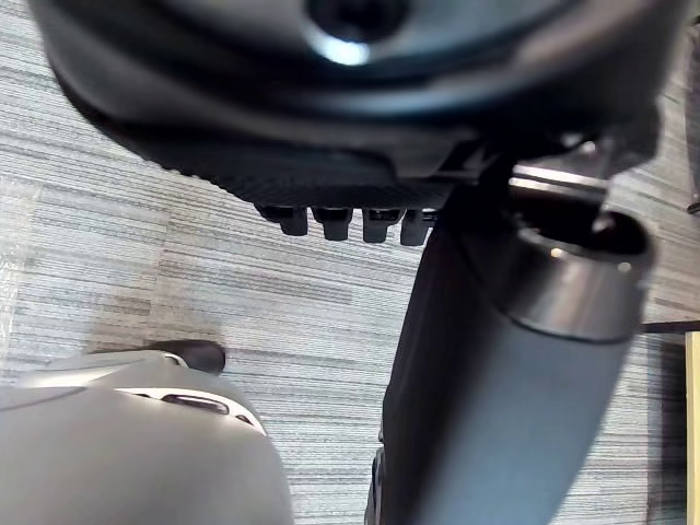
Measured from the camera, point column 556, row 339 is 0.04 meters away.
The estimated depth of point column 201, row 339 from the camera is 0.47 meters.
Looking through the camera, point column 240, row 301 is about 0.49 meters away.
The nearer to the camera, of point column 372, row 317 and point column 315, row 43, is point column 315, row 43.
